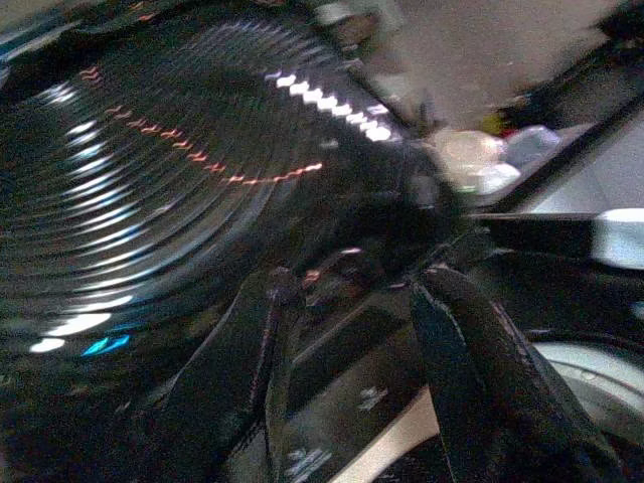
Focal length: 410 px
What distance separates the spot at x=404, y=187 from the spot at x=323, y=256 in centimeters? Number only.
9.1
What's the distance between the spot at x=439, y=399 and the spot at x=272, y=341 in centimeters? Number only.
3.9
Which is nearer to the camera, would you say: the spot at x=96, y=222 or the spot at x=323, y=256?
spot at x=323, y=256
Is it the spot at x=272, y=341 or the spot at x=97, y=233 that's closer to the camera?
spot at x=272, y=341
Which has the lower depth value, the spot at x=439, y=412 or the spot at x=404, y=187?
spot at x=439, y=412
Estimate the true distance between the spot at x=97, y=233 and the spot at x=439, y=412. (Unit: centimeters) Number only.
46.4
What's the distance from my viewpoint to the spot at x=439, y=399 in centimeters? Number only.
8.5
